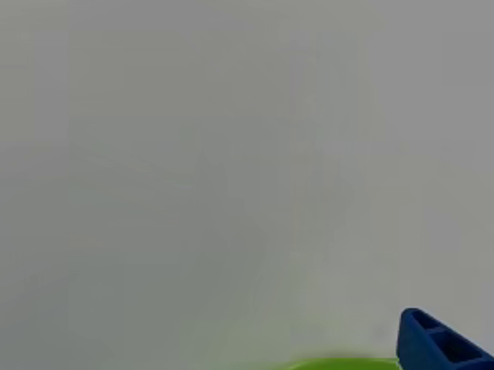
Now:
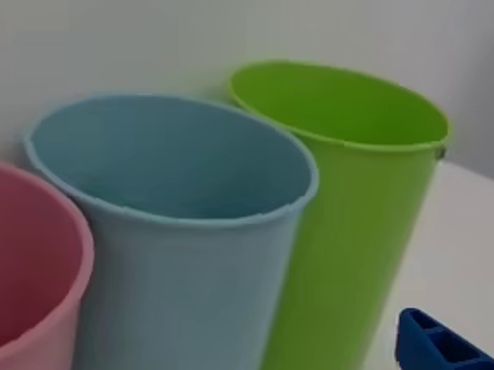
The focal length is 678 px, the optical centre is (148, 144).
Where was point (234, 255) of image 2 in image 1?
out of view
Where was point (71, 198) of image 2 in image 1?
out of view
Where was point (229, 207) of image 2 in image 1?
out of view
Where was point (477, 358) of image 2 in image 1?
on the gripper
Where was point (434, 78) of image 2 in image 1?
out of view
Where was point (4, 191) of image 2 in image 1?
out of view
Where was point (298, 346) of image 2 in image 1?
out of view
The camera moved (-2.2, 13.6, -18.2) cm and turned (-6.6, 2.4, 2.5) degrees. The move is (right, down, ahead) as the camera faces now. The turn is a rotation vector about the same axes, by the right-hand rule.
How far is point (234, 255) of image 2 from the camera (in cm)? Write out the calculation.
Same point in image 1: out of view, so can't triangulate
Depth by eye ~ 33.1 cm
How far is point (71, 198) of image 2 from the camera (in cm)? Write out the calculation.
Same point in image 1: out of view, so can't triangulate
Depth by eye ~ 32.6 cm
